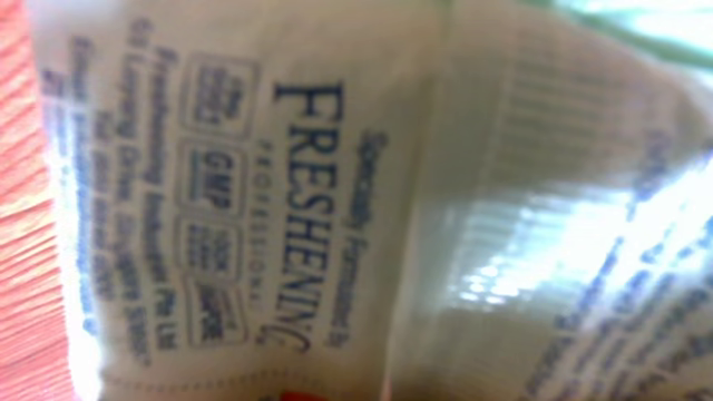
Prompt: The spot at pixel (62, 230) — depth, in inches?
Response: About 6.6 inches.

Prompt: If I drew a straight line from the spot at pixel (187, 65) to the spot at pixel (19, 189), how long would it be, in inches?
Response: About 4.4 inches.

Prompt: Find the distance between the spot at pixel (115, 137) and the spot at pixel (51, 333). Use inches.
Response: About 5.3 inches.

